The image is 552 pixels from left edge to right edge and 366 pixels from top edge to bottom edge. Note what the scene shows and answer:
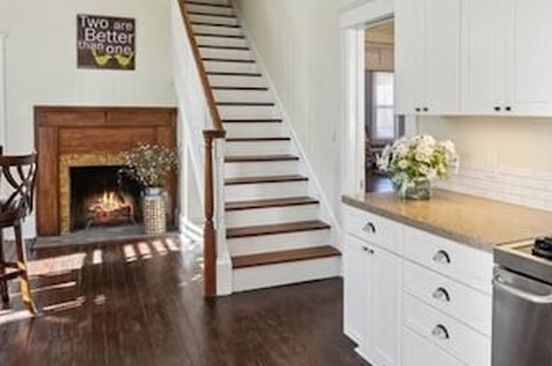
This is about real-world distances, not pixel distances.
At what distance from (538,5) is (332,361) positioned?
2171 mm

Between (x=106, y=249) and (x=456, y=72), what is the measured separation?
443 centimetres

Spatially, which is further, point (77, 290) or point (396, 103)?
point (77, 290)

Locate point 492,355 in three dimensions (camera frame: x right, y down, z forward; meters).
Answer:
(0.81, 0.64, 1.98)

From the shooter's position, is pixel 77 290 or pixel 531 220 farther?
pixel 77 290

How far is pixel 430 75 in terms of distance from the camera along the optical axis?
277 centimetres

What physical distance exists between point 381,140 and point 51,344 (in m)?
7.60

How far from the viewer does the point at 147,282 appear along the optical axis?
4790 mm

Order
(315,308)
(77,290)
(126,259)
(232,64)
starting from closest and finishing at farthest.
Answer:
(315,308)
(77,290)
(126,259)
(232,64)

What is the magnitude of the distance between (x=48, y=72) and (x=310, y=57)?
3154 millimetres

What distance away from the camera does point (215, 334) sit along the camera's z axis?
3.62 meters

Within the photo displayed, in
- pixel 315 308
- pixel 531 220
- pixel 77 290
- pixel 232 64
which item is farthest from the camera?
pixel 232 64

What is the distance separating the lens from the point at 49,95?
654 cm

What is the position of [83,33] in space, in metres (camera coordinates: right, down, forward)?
(-2.18, -1.75, 6.56)

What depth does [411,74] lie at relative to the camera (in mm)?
2944

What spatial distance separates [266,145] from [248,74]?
130 cm

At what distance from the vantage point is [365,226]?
114 inches

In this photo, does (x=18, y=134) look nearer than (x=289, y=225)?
No

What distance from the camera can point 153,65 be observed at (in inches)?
269

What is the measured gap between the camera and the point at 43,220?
6.54m

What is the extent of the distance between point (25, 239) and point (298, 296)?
3559mm

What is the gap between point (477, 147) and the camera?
2908 millimetres

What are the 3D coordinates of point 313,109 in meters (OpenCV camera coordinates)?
(0.37, -0.71, 5.17)
